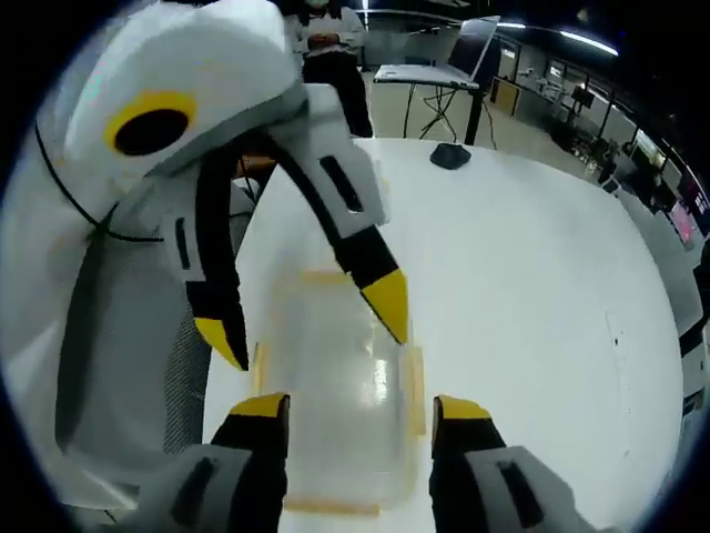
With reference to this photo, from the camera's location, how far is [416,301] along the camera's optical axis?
249mm

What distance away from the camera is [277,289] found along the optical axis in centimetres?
26.5

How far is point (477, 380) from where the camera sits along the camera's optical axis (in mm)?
199

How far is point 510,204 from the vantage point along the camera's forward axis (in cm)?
33.3

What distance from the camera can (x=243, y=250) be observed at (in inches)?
11.79

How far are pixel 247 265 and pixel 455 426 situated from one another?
0.290 m

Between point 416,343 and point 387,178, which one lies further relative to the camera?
point 387,178

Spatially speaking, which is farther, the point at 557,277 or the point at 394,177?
the point at 394,177

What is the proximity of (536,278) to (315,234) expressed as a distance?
314 mm

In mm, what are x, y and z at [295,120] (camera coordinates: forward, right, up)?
(69, -23, 60)

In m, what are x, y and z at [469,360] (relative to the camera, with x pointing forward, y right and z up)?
(0.211, 0.116, -0.080)

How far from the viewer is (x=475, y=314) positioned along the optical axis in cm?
23.7

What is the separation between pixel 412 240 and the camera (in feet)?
0.961

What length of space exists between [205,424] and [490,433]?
264mm

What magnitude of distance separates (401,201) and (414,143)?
0.730 ft

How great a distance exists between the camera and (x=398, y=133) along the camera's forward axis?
6.042 ft
